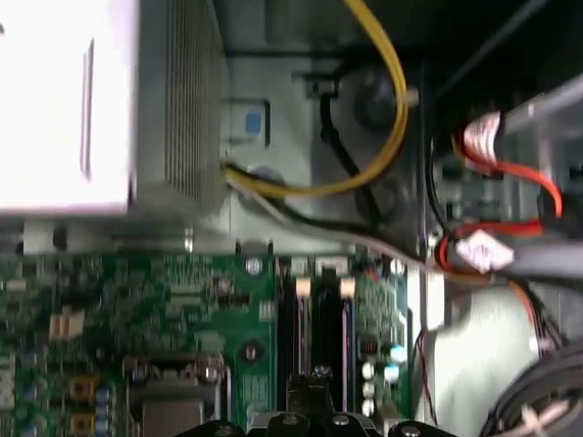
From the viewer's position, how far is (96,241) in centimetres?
20.6

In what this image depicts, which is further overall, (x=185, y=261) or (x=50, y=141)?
(x=185, y=261)

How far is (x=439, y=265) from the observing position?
7.51 inches

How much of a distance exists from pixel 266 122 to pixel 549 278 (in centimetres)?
15.0

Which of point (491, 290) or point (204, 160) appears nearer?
point (204, 160)

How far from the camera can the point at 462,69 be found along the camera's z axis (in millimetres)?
189

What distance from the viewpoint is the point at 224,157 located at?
19.1cm

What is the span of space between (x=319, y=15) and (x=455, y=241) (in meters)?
0.117

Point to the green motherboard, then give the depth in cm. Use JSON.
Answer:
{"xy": [110, 322], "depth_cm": 19.8}

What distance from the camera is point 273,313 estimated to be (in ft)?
0.666

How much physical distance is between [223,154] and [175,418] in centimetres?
12.8

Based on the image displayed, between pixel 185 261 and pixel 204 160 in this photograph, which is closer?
pixel 204 160

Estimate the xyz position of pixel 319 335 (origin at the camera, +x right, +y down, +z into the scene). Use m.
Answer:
(0.014, 0.058, 0.197)

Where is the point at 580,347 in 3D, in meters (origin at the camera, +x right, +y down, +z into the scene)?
(0.109, 0.049, 0.152)

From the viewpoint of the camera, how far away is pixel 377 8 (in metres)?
0.175

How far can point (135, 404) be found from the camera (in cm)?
19.1

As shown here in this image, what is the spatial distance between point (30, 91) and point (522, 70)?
15.1 centimetres

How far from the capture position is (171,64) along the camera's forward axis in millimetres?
90

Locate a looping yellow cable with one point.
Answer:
(399,108)

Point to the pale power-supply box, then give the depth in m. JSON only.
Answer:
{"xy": [49, 97], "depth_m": 0.065}
